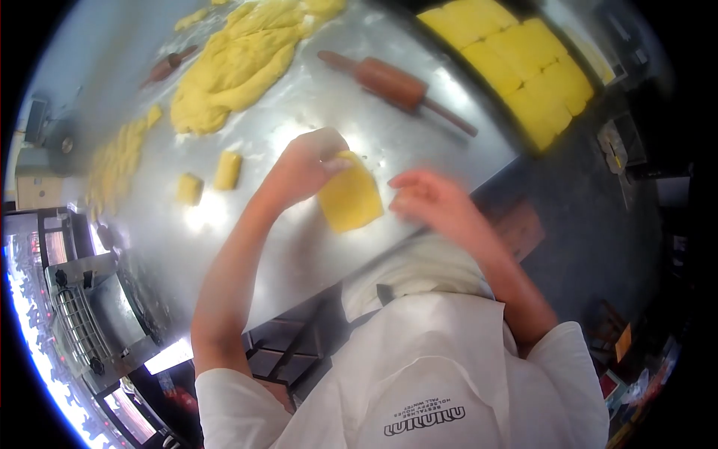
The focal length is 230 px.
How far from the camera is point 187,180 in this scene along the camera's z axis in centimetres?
45.7

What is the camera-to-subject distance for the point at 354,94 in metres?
0.39

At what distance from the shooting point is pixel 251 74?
36.9cm

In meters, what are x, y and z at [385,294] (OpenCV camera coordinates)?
(0.053, 0.134, 0.385)

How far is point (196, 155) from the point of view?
0.45 m

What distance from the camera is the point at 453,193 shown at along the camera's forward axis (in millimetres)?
266

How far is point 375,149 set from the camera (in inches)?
15.67

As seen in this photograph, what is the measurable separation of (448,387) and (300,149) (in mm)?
318

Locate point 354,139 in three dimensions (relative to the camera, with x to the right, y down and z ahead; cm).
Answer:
(-0.1, -14.3, 40.0)

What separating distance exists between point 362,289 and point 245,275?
26.1 centimetres

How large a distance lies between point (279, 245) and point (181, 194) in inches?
12.49

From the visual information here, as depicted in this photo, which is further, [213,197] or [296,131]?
[213,197]

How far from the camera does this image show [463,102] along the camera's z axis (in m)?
0.36

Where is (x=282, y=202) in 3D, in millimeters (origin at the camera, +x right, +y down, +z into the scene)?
(-89, -20, 270)

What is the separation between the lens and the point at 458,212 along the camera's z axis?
0.857 feet

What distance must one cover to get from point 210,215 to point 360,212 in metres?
0.35

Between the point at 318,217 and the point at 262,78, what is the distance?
31.4 centimetres

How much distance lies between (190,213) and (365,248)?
1.436 ft

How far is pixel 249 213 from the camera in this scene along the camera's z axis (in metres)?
0.26
